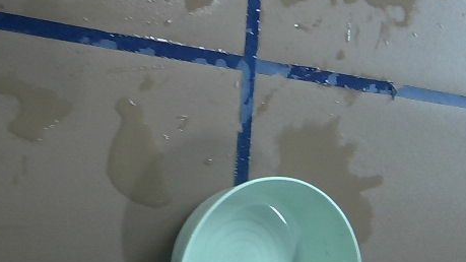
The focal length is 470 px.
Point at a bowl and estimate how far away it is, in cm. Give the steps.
Position in the image: (268, 248)
Opposite edges: (175, 246), (357, 246)
Apparent size = 357 - 175 = 182 px
True size ≈ 11.2 cm
Distance from the camera = focal length · true size / apparent size = 470 · 11.2 / 182 = 28.9 cm
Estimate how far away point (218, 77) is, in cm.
31.3
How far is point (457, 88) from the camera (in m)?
0.389
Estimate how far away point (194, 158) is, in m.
0.301
